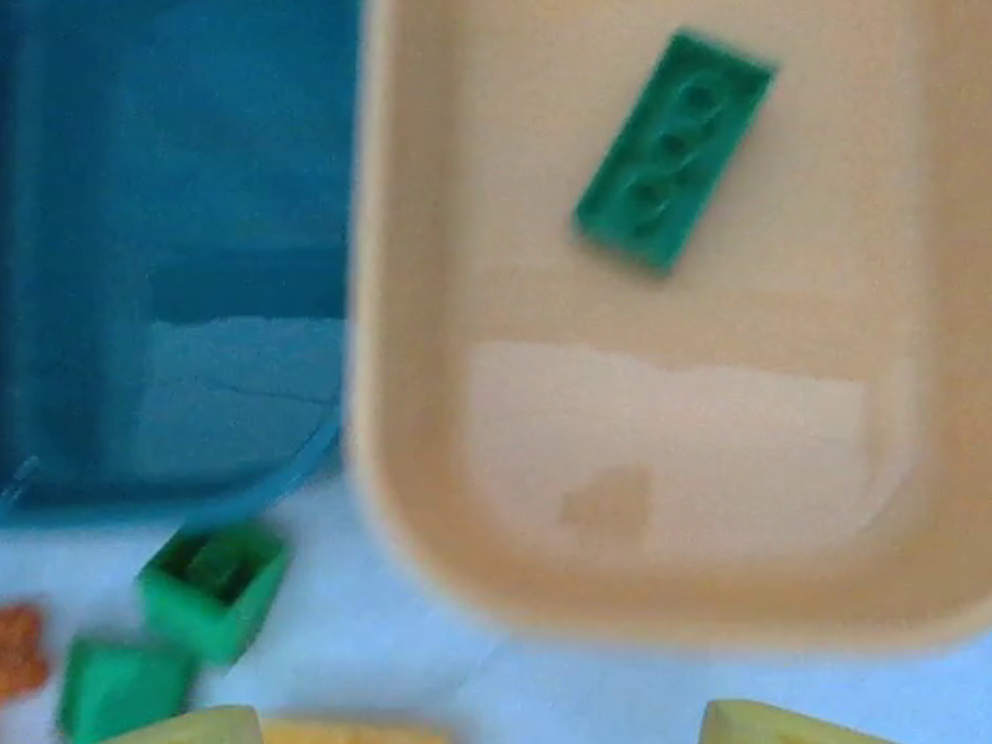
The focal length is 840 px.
Q1. Using the orange-yellow tub located at (690, 470) as the anchor, which vertical direction in the image is the green brick located at (673, 151)? Answer up or down.
A1. up

Q2. With the gripper fingers opening to 0.02 m, is the green brick located at (673, 151) narrow enough to fit between them? Yes or no?
A2. no

